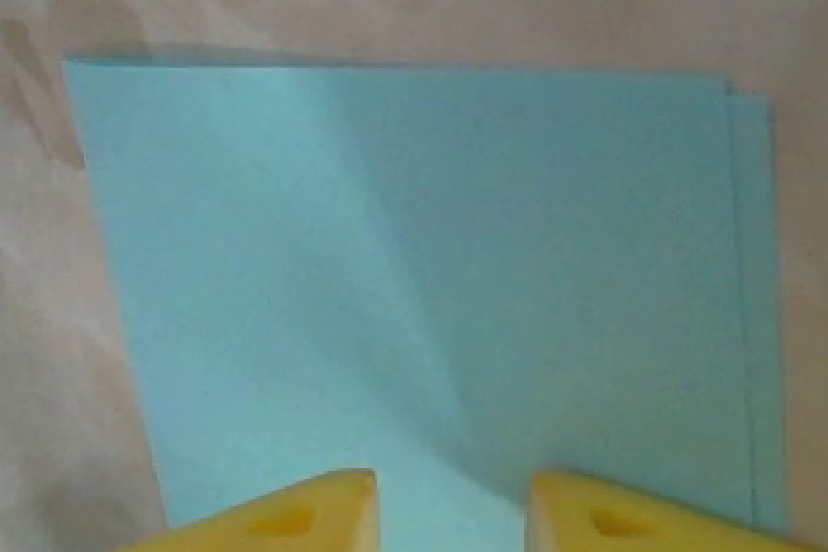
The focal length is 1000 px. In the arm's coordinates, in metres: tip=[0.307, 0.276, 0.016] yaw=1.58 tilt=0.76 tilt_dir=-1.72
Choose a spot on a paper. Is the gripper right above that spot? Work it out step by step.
Paper: pixel (457, 284)
Spot straight below the gripper: (495, 495)
Offset right in the image ~ -0.005 m
Offset up in the image ~ 0.022 m
Image right, in the arm's axes = (cos(yaw), sin(yaw)) = (cos(1.58), sin(1.58)) = (-0.009, 1.000)
Image up, in the arm's axes = (-sin(yaw), cos(yaw)) = (-1.000, -0.009)
Move = offset right * image right + offset up * image up = -0.005 * (-0.009, 1.000) + 0.022 * (-1.000, -0.009) = (-0.022, -0.005) m
Target = tip + move = (0.307, 0.276) + (-0.022, -0.005) = (0.285, 0.271) m
Distance to move = sqrt((-0.022)**2 + (-0.005)**2) = 0.023 m
Lined up (within 0.02 m)? 0.023 >= 0.02, so no
